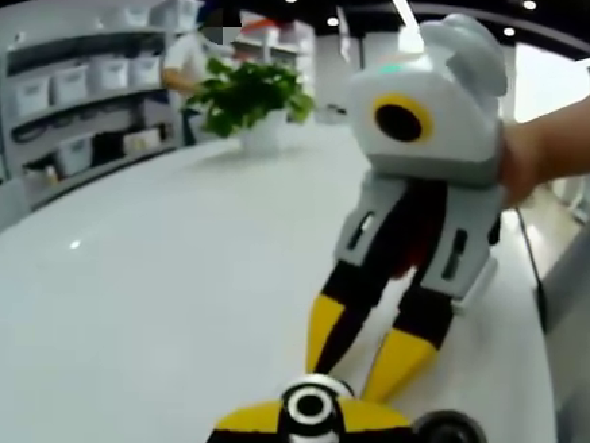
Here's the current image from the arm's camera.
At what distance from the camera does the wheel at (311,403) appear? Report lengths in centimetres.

The depth is 11.2 cm.

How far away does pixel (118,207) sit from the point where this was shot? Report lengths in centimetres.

It's 51.3 cm away.

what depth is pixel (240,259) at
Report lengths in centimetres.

Maybe 27.5 cm.

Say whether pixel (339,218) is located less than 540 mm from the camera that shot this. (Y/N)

Y.

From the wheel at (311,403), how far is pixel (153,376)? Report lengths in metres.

Straight line: 0.107 m.

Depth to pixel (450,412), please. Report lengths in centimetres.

Pixel (450,412) sits about 9.7 cm away.

